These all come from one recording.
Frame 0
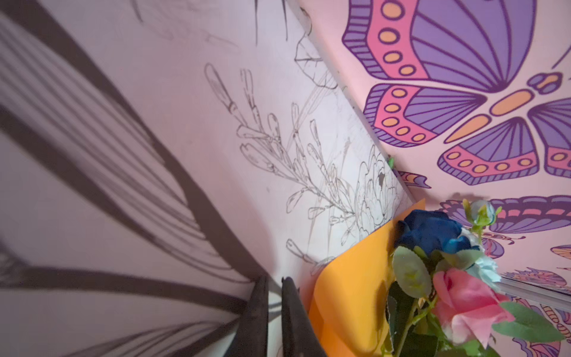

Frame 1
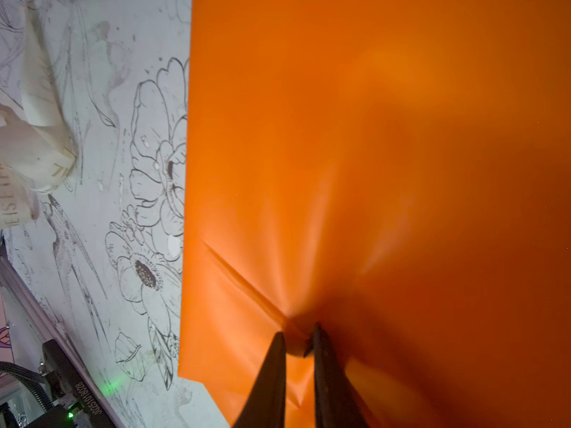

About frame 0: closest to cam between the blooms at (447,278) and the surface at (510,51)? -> the surface at (510,51)
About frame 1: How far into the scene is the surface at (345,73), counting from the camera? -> 0.065 m
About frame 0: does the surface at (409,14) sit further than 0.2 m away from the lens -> no
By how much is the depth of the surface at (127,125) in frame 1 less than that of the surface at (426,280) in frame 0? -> 0.032 m
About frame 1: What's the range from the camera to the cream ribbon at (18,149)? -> 0.167 m
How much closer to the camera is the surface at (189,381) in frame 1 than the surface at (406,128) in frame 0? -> 0.041 m
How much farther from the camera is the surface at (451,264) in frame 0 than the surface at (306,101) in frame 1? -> 0.097 m
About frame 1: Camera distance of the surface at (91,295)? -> 0.223 m
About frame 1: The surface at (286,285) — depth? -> 0.094 m
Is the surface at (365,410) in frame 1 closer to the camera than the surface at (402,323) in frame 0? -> yes
